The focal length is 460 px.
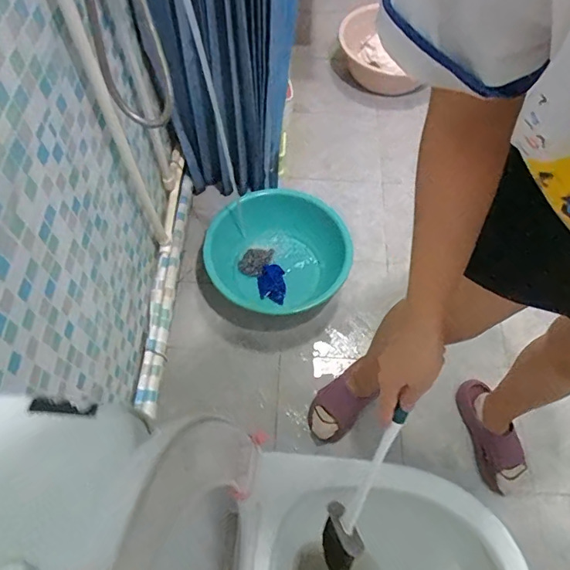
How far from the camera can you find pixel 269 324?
49.98 inches

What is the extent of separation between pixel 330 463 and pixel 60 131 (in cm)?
65.7

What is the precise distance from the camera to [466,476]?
106.7 centimetres

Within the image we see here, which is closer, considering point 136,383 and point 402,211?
point 136,383

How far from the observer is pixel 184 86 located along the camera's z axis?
1.123 meters

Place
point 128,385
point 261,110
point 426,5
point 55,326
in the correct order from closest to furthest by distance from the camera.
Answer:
1. point 426,5
2. point 55,326
3. point 128,385
4. point 261,110

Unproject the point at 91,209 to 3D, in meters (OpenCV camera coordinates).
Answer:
(-0.346, -0.134, 0.815)

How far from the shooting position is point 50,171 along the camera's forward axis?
26.32 inches

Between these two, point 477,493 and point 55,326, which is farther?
point 477,493

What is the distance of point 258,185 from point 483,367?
0.840 meters

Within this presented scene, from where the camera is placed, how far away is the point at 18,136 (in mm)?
585

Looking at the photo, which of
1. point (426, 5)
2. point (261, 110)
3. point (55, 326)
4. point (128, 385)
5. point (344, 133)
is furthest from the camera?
point (344, 133)

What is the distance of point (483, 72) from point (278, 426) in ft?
3.167

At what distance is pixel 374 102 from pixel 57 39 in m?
1.226

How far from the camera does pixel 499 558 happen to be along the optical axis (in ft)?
2.194

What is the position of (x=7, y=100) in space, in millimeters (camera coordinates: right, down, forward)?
(-341, -227, 561)

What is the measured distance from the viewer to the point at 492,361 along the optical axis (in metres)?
1.294

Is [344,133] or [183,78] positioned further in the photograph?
[344,133]

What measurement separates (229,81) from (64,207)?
557 millimetres

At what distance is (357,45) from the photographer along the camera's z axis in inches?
66.04

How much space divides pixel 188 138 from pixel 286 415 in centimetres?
79.5

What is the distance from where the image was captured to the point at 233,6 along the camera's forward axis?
92.6 centimetres

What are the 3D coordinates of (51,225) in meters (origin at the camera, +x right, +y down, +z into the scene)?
(-0.349, -0.089, 0.682)
